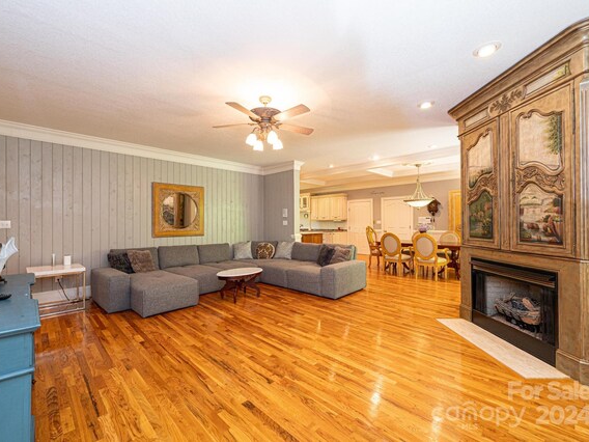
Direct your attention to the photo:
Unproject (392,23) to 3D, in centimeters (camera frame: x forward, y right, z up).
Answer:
(196, 68, 138)

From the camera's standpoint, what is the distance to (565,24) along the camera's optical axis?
208 cm

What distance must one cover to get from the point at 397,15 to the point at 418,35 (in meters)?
0.32

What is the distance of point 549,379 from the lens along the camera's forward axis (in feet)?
7.36

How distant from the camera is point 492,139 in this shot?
3.01m

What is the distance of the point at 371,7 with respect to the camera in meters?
1.81

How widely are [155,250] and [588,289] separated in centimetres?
548

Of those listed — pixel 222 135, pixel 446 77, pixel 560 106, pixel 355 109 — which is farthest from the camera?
pixel 222 135

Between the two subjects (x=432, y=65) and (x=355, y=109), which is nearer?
(x=432, y=65)

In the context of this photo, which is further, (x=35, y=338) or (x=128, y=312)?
(x=128, y=312)

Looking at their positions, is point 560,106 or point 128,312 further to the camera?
point 128,312

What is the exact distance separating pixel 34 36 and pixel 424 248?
639cm

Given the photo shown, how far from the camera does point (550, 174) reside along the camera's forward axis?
2.40m

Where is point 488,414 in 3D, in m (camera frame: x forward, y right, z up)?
(1.84, 1.24, -1.24)

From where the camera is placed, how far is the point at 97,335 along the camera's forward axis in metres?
2.95

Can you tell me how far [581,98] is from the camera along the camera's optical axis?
217 centimetres

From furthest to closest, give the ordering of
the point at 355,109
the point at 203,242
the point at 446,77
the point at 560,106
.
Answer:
the point at 203,242 → the point at 355,109 → the point at 446,77 → the point at 560,106

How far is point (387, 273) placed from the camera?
265 inches

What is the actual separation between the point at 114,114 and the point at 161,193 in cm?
200

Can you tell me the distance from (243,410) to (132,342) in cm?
164

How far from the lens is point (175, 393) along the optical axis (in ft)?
6.50

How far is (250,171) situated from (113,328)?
15.1ft

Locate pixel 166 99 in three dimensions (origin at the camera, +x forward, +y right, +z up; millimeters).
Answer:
(3035, -1440, 1362)
